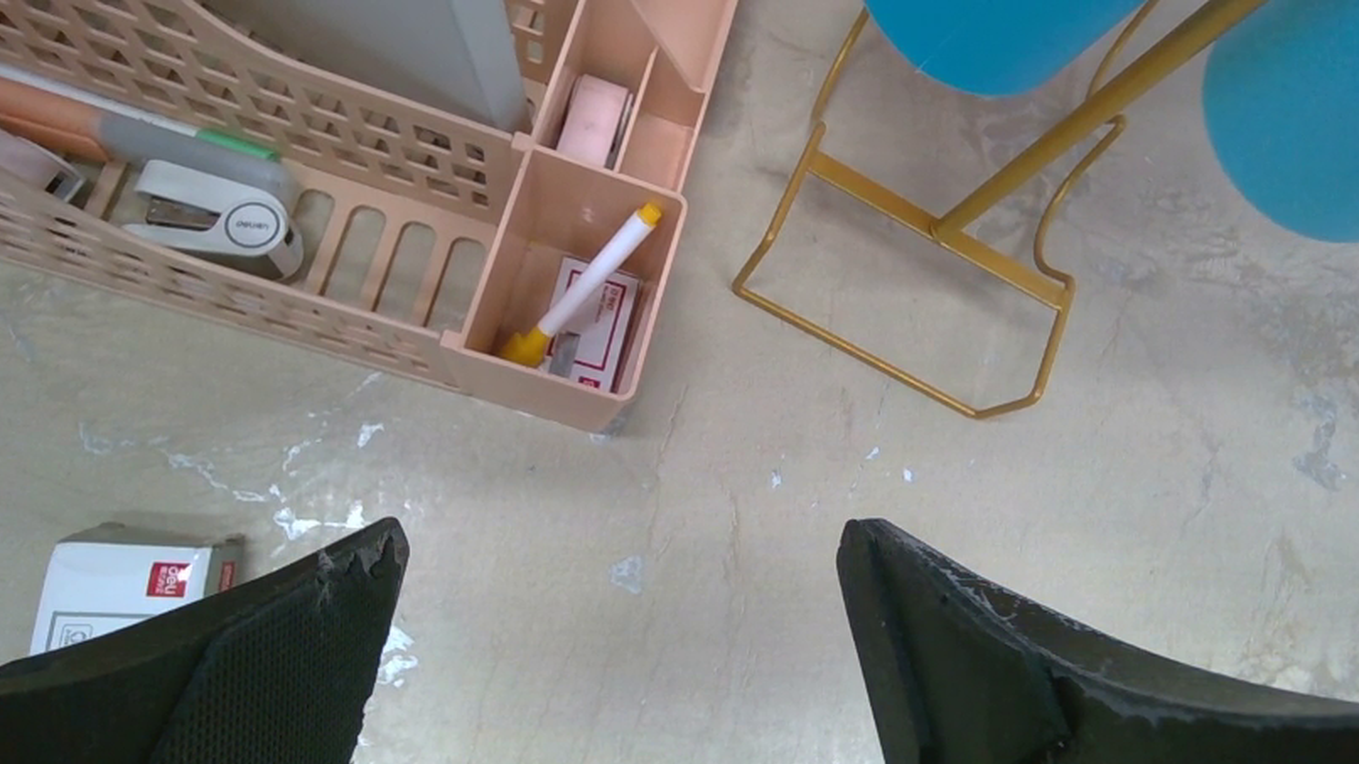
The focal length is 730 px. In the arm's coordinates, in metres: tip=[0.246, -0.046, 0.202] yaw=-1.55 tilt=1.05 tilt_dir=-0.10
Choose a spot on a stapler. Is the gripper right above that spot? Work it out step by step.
Stapler: pixel (220, 203)
Where the gripper would land: (572, 551)
Offset right in the picture: about -0.151 m
Offset up in the picture: about 0.139 m
Picture right, in the arm's axes = (cos(yaw), sin(yaw)) = (cos(-1.55), sin(-1.55)) = (0.021, -1.000)
Picture up, in the arm's axes = (-sin(yaw), cos(yaw)) = (1.000, 0.021)
Move = offset right * picture right + offset up * picture up = -0.151 * (0.021, -1.000) + 0.139 * (1.000, 0.021) = (0.136, 0.154) m
Goal = tip + move = (0.246, -0.046) + (0.136, 0.154) = (0.382, 0.108) m
Distance to move = sqrt(0.136^2 + 0.154^2) = 0.205 m
Lined up (within 0.02 m)? 0.205 >= 0.02, so no
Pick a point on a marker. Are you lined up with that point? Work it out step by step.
Marker: pixel (589, 289)
Where the gripper would land: (572, 551)
Offset right in the picture: about 0.000 m
Offset up in the picture: about 0.104 m
Picture right, in the arm's axes = (cos(yaw), sin(yaw)) = (cos(-1.55), sin(-1.55)) = (0.021, -1.000)
Picture up, in the arm's axes = (-sin(yaw), cos(yaw)) = (1.000, 0.021)
Move = offset right * picture right + offset up * picture up = 0.000 * (0.021, -1.000) + 0.104 * (1.000, 0.021) = (0.104, 0.002) m
Goal = tip + move = (0.246, -0.046) + (0.104, 0.002) = (0.350, -0.044) m
Distance to move = sqrt(0.104^2 + 0.002^2) = 0.104 m
Lined up (within 0.02 m)? 0.104 >= 0.02, so no
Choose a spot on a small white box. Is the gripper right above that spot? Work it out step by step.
Small white box: pixel (110, 582)
Where the gripper would land: (572, 551)
Offset right in the picture: about -0.170 m
Offset up in the picture: about -0.012 m
Picture right, in the arm's axes = (cos(yaw), sin(yaw)) = (cos(-1.55), sin(-1.55)) = (0.021, -1.000)
Picture up, in the arm's axes = (-sin(yaw), cos(yaw)) = (1.000, 0.021)
Move = offset right * picture right + offset up * picture up = -0.170 * (0.021, -1.000) + (-0.012) * (1.000, 0.021) = (-0.016, 0.170) m
Goal = tip + move = (0.246, -0.046) + (-0.016, 0.170) = (0.230, 0.124) m
Distance to move = sqrt((-0.016)^2 + 0.170^2) = 0.171 m
Lined up (within 0.02 m)? 0.171 >= 0.02, so no
